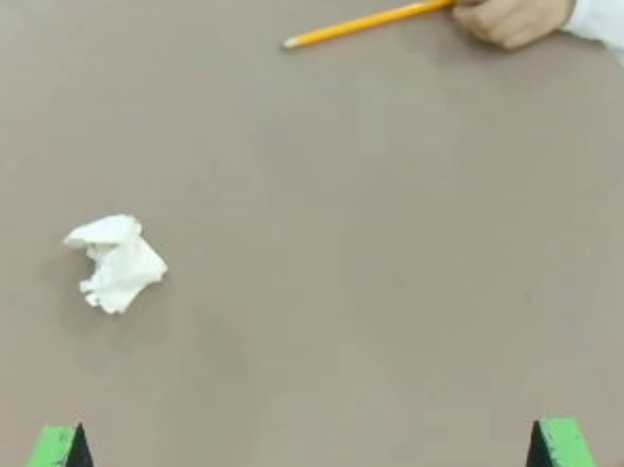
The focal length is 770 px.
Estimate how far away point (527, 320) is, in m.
0.51
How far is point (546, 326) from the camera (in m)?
0.51
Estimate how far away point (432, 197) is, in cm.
54.4
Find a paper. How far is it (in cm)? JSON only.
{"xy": [113, 239], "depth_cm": 47.2}
